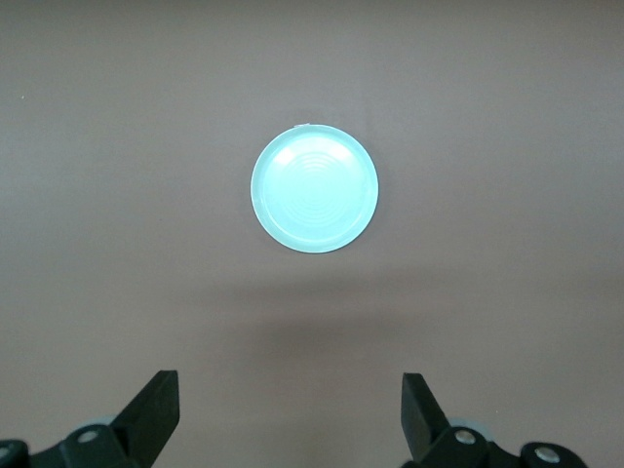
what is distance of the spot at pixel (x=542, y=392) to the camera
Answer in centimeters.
Close to 59.2 cm.
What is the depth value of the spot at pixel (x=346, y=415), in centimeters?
I'd say 60.4 cm.
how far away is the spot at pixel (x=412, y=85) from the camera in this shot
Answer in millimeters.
535 mm.
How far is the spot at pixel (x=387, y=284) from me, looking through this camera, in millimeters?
The camera is 575 mm from the spot at pixel (x=387, y=284).
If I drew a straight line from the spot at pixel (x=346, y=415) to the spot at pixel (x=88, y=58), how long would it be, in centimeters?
Approximately 66.7 cm.
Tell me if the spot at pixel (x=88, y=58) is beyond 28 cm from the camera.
yes
